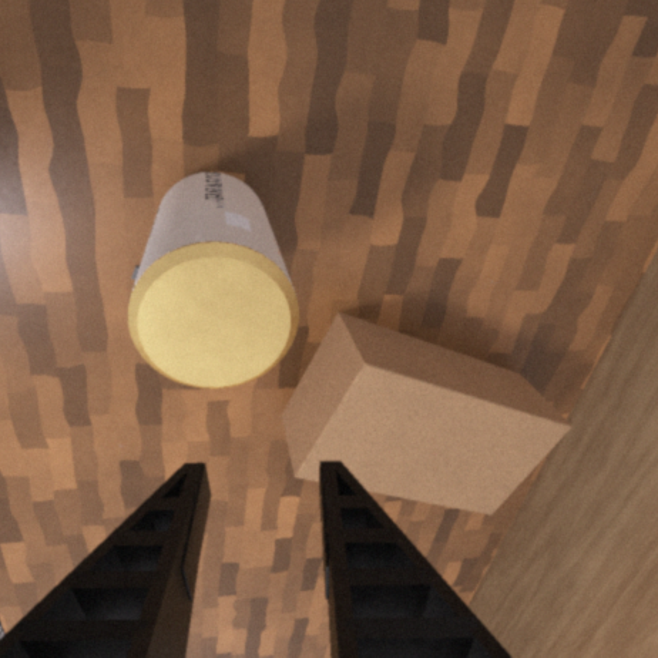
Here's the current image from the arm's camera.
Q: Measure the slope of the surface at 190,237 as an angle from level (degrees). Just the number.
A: 90
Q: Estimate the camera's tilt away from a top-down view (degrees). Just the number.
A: 34
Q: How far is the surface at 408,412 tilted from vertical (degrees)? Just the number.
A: 90
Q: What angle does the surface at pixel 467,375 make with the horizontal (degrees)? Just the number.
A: 90
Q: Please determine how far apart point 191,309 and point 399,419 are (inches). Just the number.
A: 7.1
